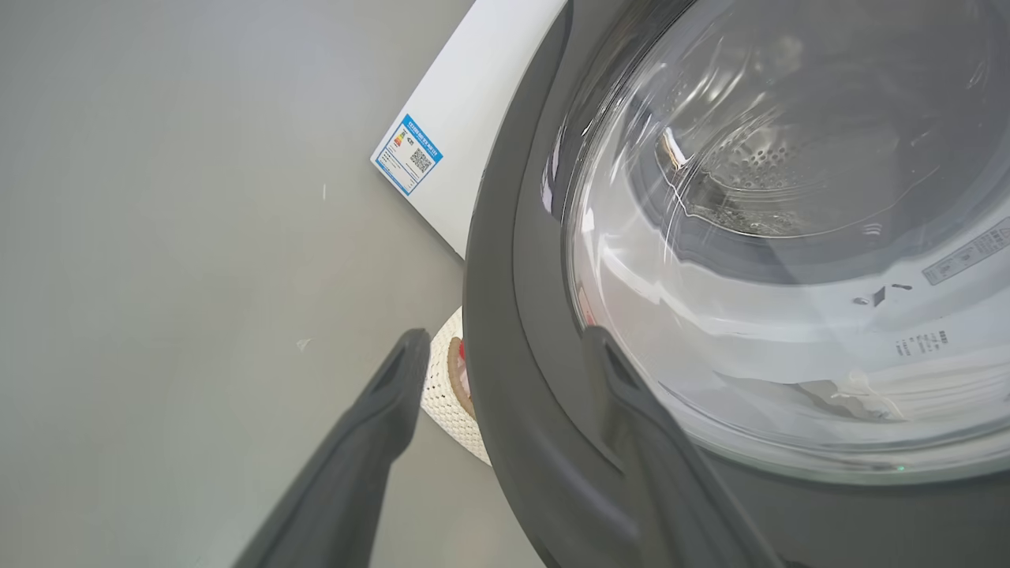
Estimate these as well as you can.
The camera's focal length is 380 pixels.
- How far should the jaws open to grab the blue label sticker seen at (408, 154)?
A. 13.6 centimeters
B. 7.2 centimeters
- B. 7.2 centimeters
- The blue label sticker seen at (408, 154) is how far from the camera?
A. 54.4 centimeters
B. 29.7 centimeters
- A. 54.4 centimeters
